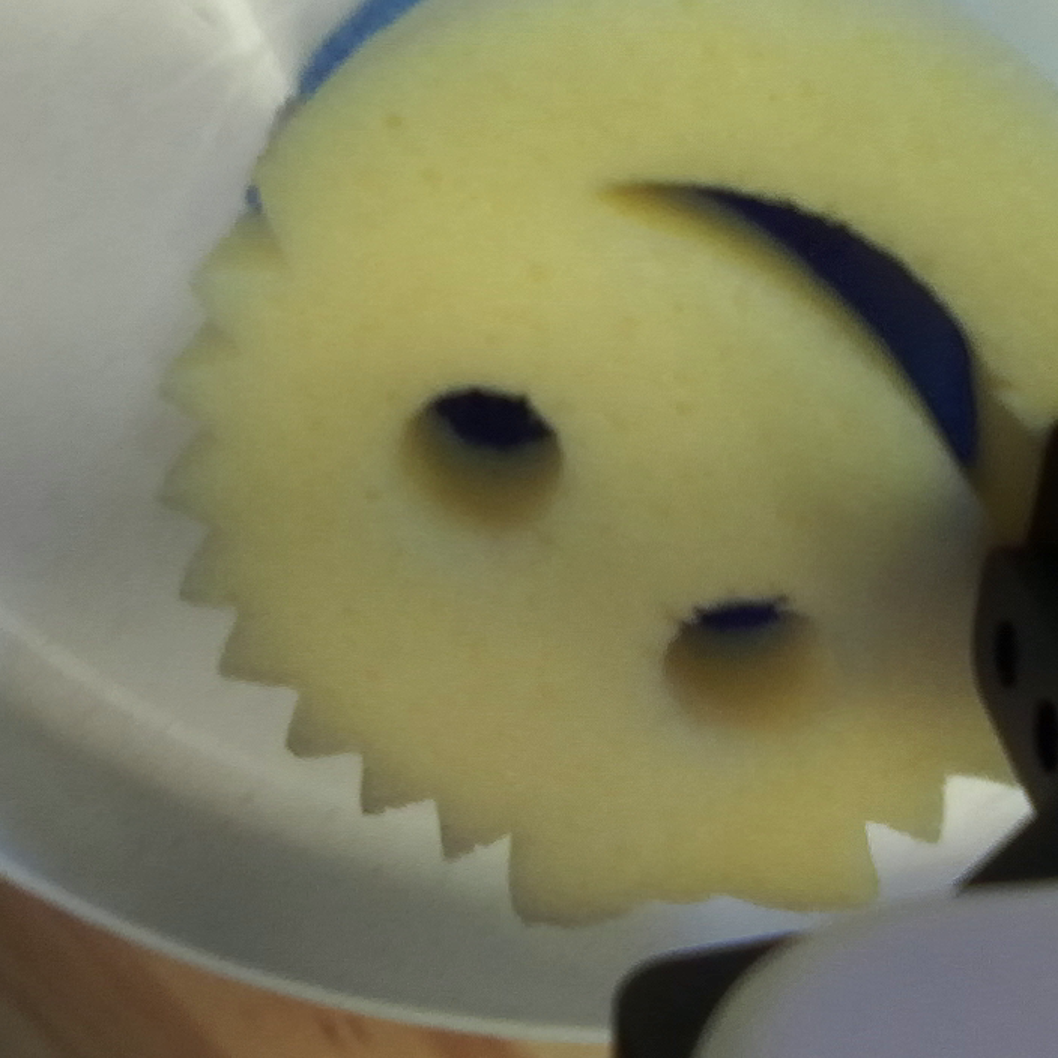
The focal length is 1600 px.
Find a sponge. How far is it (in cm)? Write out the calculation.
Pixel: (570, 480)
Opposite edges: (382, 809), (937, 0)
Span in pixels = √((937 - 382)² + (809 - 0)²) = 981 px
Physical span ≈ 10.2 cm
Depth = focal length · physical span / span in pixels = 1600 · 10.2 / 981 = 16.6 cm
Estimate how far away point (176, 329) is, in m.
0.189
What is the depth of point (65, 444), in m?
0.197
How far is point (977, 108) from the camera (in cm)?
13.5
